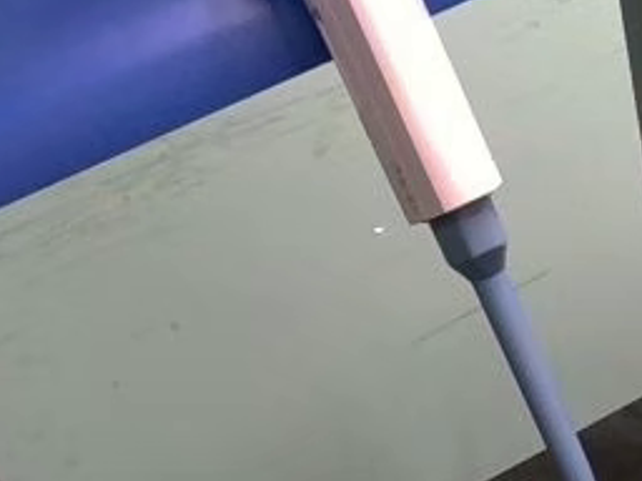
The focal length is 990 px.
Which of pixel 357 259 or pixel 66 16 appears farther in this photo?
pixel 357 259

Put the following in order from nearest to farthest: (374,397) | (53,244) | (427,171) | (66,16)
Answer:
(427,171), (66,16), (53,244), (374,397)

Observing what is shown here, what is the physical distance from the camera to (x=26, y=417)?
66.7 centimetres

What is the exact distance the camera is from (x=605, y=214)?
2.479 ft

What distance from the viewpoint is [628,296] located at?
0.772m

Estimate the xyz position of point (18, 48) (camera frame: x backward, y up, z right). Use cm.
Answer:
(-25.8, 4.6, -7.3)

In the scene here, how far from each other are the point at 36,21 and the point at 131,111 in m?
0.031

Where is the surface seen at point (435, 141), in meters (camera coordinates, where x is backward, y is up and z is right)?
(-0.232, 0.022, 0.027)

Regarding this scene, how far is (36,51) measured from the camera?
0.258 metres

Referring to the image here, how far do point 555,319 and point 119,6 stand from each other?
0.564m

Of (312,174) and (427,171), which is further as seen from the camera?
(312,174)

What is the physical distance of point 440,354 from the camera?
72.3 cm

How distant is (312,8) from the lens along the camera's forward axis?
0.790ft

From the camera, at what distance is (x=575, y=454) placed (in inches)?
9.71

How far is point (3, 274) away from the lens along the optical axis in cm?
65.1

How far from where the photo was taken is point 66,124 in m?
0.259

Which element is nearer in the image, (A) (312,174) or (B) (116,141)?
(B) (116,141)

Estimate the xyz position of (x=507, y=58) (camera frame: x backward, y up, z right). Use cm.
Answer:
(-71.5, 12.8, 13.4)

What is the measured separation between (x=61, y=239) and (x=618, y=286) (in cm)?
41.8

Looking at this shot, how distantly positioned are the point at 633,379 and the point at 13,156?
2.068 feet

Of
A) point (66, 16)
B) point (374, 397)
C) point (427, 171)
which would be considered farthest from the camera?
point (374, 397)

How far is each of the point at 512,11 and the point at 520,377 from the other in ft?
1.665

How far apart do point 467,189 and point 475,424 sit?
0.536 metres
